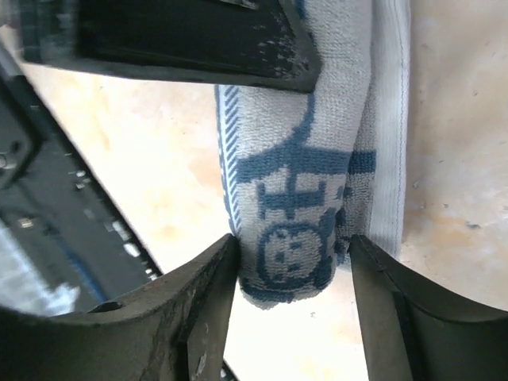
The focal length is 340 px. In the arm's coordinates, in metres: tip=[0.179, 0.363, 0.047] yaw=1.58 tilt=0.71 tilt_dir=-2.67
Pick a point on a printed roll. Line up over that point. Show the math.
Printed roll: pixel (298, 199)
Going straight down, the gripper lands at: (296, 240)
Error right in the image ~ 0.007 m
Error up in the image ~ 0.023 m
Image right, in the arm's axes = (cos(yaw), sin(yaw)) = (cos(1.58), sin(1.58)) = (-0.009, 1.000)
Image up, in the arm's axes = (-sin(yaw), cos(yaw)) = (-1.000, -0.009)
Move = error right * image right + error up * image up = 0.007 * (-0.009, 1.000) + 0.023 * (-1.000, -0.009) = (-0.023, 0.007) m
Goal = tip + move = (0.179, 0.363) + (-0.023, 0.007) = (0.156, 0.370) m
Distance to move = sqrt((-0.023)**2 + 0.007**2) = 0.024 m
Lined up before the move (within 0.02 m)? 0.024 >= 0.02, so no
